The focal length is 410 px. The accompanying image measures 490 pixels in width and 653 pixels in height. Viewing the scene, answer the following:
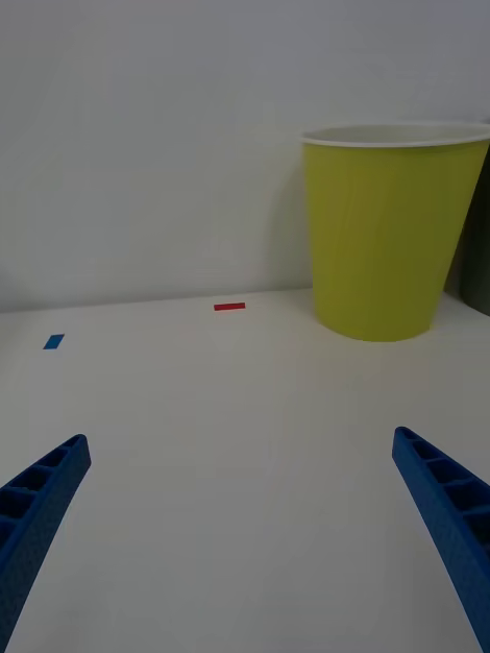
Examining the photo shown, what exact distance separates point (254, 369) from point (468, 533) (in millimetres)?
364

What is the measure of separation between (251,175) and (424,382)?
0.348 metres

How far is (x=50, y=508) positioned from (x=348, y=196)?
1.246 ft

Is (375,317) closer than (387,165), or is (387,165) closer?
(387,165)

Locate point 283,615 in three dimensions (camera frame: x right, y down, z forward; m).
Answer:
(0.023, 0.171, 0.240)

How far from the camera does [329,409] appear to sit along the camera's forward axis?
395 millimetres

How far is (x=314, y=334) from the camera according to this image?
52.2 centimetres

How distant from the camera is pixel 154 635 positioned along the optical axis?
0.235 metres

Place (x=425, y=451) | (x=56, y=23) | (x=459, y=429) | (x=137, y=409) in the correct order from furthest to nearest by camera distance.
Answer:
(x=56, y=23)
(x=137, y=409)
(x=459, y=429)
(x=425, y=451)

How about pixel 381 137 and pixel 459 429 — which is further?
pixel 381 137

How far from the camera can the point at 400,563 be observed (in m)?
0.264

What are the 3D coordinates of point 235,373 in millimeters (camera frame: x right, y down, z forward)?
(-11, 53, 454)

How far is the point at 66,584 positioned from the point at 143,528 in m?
0.057

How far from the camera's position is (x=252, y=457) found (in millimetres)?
348

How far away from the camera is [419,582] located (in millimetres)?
253

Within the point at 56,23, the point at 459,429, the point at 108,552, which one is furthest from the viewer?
the point at 56,23

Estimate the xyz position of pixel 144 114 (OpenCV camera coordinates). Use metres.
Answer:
(-0.128, -0.270, 0.518)

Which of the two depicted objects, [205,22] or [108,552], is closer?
[108,552]

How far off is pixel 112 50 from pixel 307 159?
0.896ft

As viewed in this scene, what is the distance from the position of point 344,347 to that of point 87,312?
0.383 metres

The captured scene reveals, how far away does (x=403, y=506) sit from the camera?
30.1 cm

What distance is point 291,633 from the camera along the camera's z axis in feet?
0.763

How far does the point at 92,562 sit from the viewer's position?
0.273m
